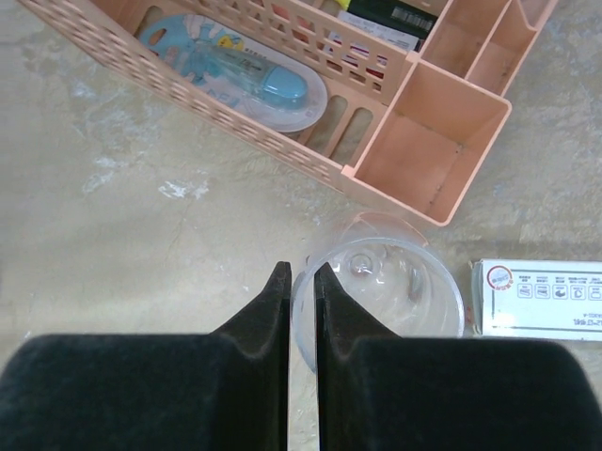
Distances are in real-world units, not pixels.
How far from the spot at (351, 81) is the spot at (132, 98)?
200 mm.
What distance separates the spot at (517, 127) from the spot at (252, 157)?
221 mm.
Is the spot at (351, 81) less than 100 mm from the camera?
No.
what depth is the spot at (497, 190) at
296 mm.
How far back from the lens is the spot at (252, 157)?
320 mm.
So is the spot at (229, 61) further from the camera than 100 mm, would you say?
Yes.
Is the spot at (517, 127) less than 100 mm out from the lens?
No.
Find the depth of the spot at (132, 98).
335 mm.
